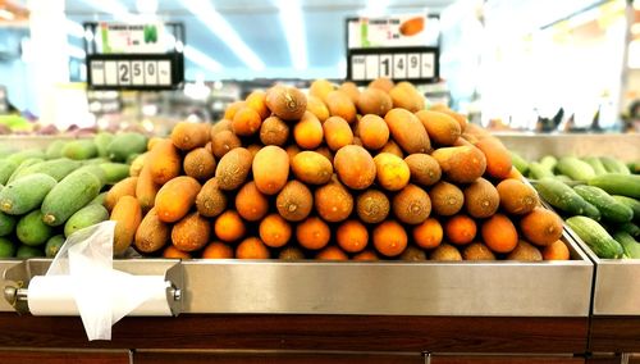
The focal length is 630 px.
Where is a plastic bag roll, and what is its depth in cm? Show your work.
Pixel: (65, 295)
Edges: (28, 295), (165, 295)
Size in pixels = 165 - 28 = 137 px
Actual size ≈ 23.4 cm
Depth = focal length * actual size / size in pixels = 630 * 23.4 / 137 = 107.6 cm
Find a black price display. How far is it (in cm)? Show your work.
Pixel: (393, 64)
Edges: (348, 64), (437, 64)
Size in pixels = 437 - 348 = 89 px
Actual size ≈ 30.0 cm
Depth = focal length * actual size / size in pixels = 630 * 30.0 / 89 = 212.4 cm
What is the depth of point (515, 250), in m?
1.13
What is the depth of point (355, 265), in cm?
110.1
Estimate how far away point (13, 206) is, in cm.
113.6
